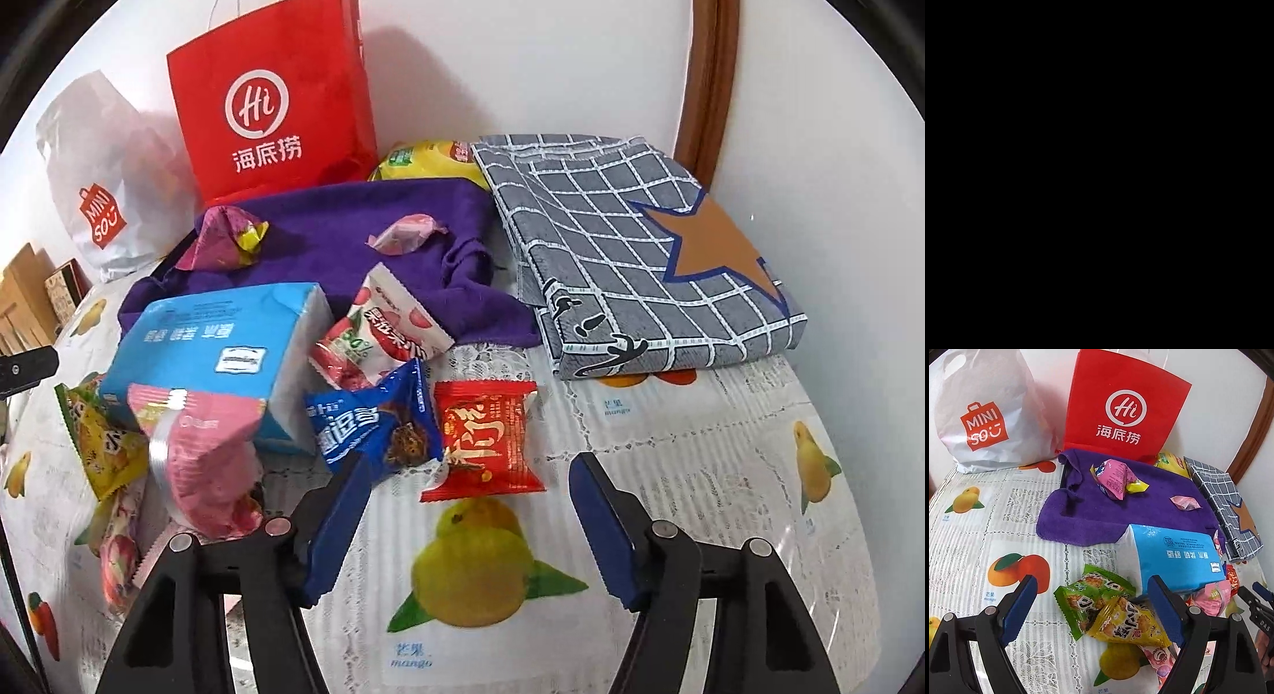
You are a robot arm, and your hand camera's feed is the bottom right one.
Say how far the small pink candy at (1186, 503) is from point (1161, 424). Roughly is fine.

183 millimetres.

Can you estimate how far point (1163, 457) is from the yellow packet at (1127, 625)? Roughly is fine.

419 millimetres.

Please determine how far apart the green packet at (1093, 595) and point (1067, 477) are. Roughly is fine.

210 millimetres.

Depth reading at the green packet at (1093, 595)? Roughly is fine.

139 millimetres.

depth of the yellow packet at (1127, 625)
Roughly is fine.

127 millimetres.

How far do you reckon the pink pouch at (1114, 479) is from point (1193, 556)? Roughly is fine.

163 millimetres.

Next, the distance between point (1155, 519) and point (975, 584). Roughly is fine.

311 millimetres.

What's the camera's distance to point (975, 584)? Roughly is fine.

147 millimetres.

